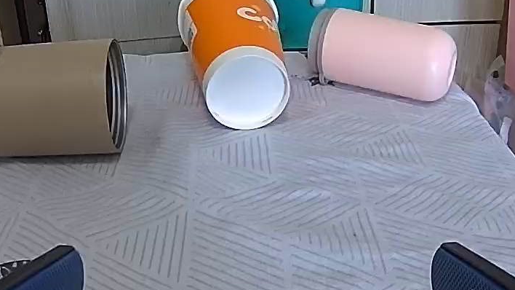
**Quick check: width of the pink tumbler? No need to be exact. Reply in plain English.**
To grasp the pink tumbler, the gripper must open about 60 mm.

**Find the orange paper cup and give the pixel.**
(236, 52)

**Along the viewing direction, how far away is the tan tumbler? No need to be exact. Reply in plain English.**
The z-distance from the camera to the tan tumbler is 304 mm.

